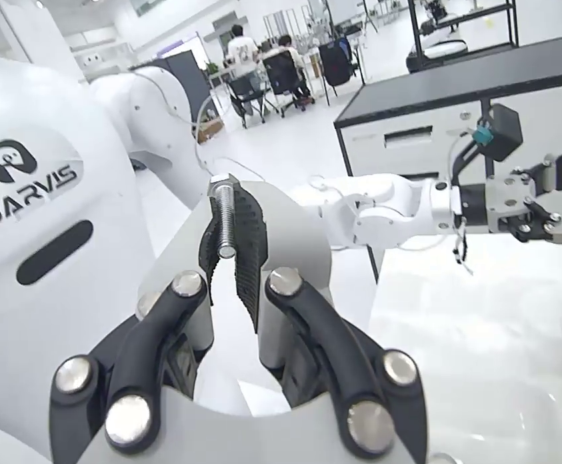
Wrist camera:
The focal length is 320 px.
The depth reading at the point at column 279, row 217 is 4.2 inches.
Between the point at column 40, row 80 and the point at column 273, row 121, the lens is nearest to the point at column 40, row 80.
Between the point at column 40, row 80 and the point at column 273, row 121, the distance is 152.2 inches.
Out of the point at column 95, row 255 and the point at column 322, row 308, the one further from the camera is the point at column 95, row 255.
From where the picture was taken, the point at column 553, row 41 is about 30.9 inches away.
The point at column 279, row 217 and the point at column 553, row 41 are 43.0 inches apart.
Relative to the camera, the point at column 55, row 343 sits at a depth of 9.9 inches.
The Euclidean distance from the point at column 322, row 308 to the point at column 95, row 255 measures 10.2 inches.
